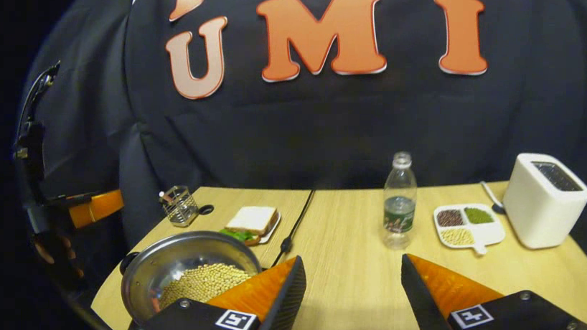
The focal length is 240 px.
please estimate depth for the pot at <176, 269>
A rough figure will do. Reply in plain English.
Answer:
From the look of it, the pot at <176, 269> is 0.36 meters from the camera.
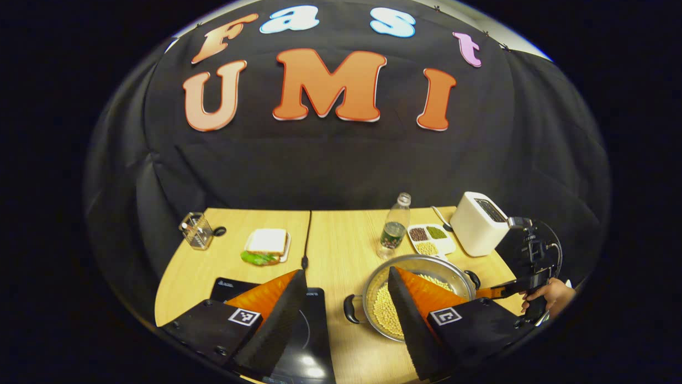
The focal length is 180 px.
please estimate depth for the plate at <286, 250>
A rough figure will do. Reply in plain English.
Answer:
From the look of it, the plate at <286, 250> is 0.49 meters from the camera.
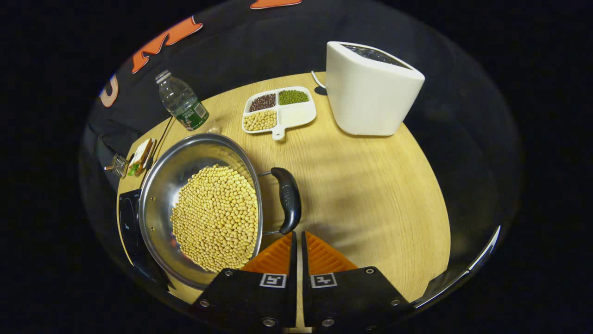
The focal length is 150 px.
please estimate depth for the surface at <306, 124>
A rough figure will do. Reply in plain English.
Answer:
From the look of it, the surface at <306, 124> is 0.27 meters from the camera.
